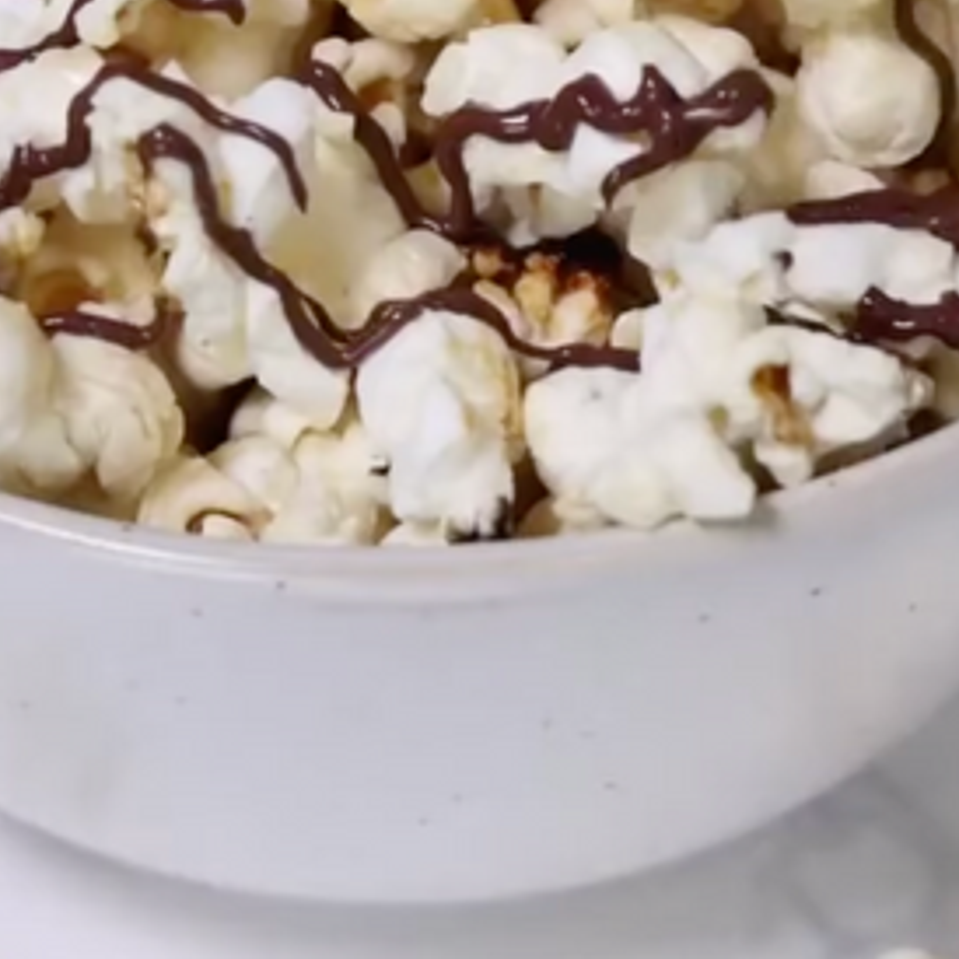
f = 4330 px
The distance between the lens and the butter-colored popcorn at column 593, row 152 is 0.44m.
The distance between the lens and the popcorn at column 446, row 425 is 0.42m.
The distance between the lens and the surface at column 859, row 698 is 0.45m.
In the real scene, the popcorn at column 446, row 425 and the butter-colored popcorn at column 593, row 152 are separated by 0.03m, point to point.
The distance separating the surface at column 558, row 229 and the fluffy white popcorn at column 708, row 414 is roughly 0.04m.
